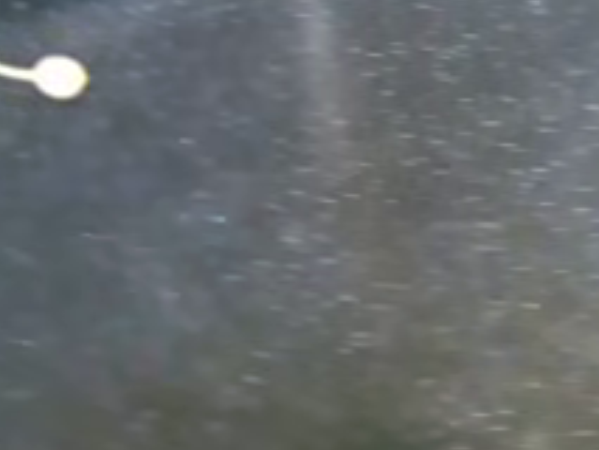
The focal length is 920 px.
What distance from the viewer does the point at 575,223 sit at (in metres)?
0.24

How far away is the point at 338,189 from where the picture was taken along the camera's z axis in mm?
250

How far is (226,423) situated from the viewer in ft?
0.77

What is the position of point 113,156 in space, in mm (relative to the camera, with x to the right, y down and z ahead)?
(-53, -20, 260)

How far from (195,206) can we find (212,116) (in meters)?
0.03

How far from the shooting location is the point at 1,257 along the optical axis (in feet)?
0.83

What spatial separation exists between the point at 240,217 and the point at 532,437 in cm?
9.3

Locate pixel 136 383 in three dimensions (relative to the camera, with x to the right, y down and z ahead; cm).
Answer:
(-4.2, 4.1, 24.0)

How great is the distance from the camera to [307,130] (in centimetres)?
25.6

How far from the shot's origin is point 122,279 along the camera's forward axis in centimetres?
24.9

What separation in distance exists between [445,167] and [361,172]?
23mm

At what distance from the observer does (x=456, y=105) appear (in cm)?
25.4

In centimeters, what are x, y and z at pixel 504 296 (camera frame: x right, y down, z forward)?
(5.2, 1.8, 23.8)

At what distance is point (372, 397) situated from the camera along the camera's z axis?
0.23 m

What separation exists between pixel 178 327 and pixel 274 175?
4.9cm

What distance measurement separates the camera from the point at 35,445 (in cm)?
23.8

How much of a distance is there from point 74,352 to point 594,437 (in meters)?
0.13

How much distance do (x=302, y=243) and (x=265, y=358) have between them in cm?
3.2
